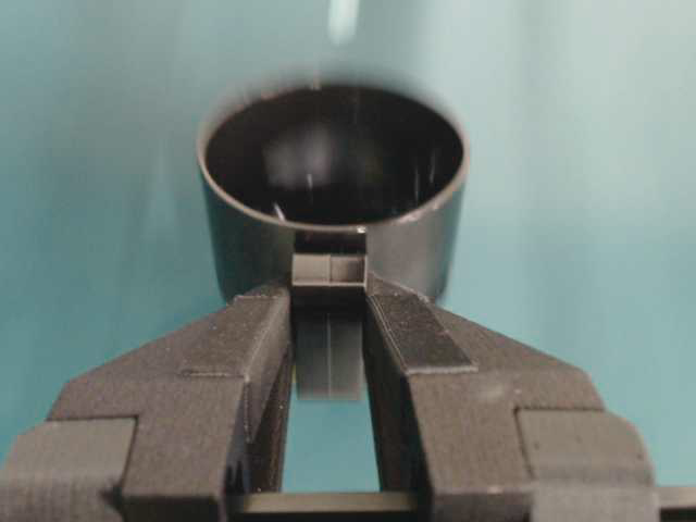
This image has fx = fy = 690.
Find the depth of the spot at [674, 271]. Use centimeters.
26.4 centimeters.
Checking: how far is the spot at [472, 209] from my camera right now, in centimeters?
26.7 centimeters.
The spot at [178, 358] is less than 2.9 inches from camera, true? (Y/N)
N.
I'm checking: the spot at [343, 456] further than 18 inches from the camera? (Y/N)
N.
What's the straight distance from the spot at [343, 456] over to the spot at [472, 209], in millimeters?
106 millimeters.
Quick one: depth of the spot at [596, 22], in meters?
0.310 meters.
